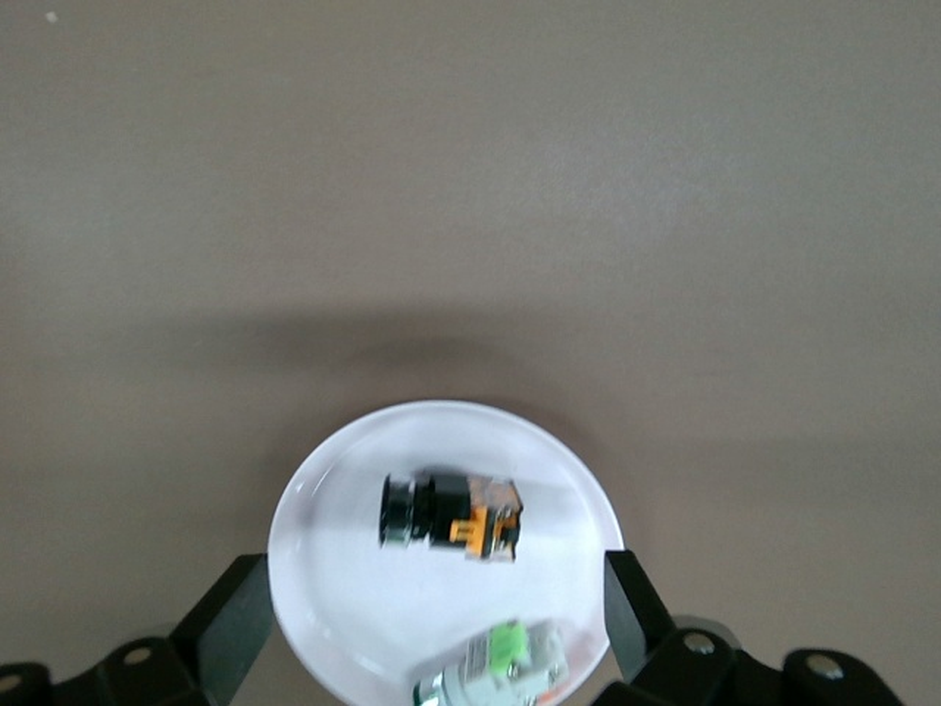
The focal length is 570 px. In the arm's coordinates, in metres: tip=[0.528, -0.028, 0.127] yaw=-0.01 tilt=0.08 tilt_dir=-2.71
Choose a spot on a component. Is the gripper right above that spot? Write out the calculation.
Component: at (462, 511)
Spot straight below the gripper: (468, 435)
Error right in the image ≈ -0.001 m
Error up in the image ≈ -0.028 m
Image right, in the arm's axes = (cos(yaw), sin(yaw)) = (cos(-0.01), sin(-0.01)) = (1.000, -0.010)
Image up, in the arm's axes = (-sin(yaw), cos(yaw)) = (0.010, 1.000)
Move = error right * image right + error up * image up = -0.001 * (1.000, -0.010) + (-0.028) * (0.010, 1.000) = (-0.001, -0.028) m
Goal = tip + move = (0.528, -0.028) + (-0.001, -0.028) = (0.527, -0.056) m
Distance to move = sqrt((-0.001)^2 + (-0.028)^2) = 0.028 m
Lined up (within 0.02 m)? 0.028 >= 0.02, so no
